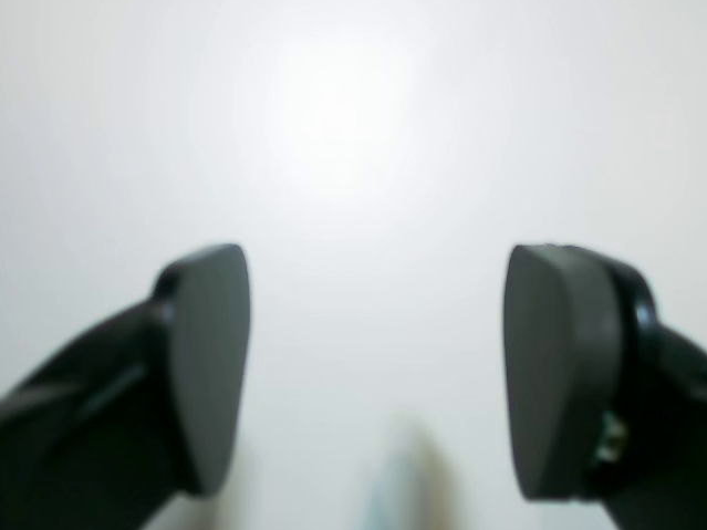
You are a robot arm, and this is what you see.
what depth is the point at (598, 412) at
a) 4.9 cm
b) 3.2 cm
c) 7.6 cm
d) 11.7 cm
c)
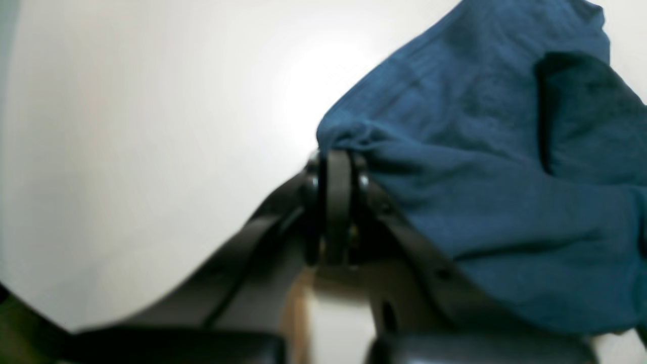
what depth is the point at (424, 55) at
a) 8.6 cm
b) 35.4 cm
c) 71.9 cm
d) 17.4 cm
d)
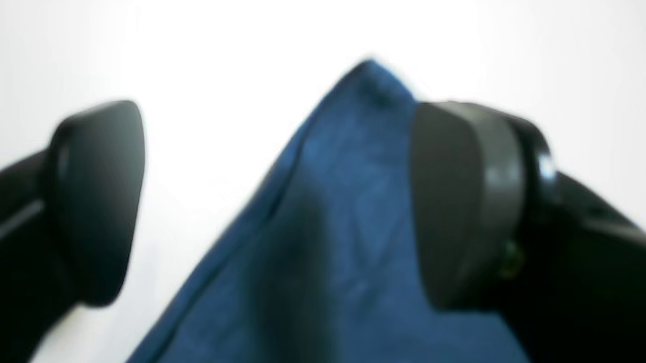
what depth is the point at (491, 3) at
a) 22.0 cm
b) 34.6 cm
a)
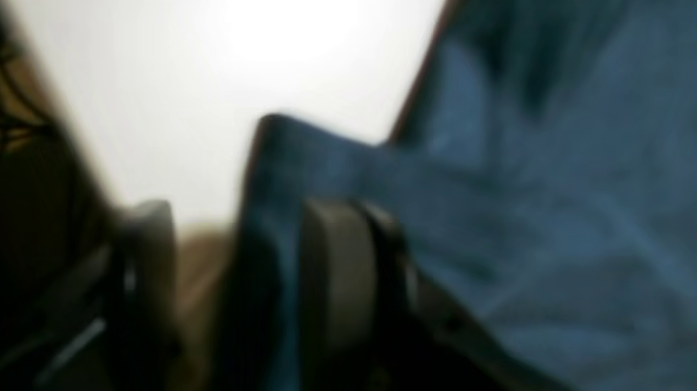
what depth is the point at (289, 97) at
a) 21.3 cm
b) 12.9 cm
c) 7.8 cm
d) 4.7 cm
b)
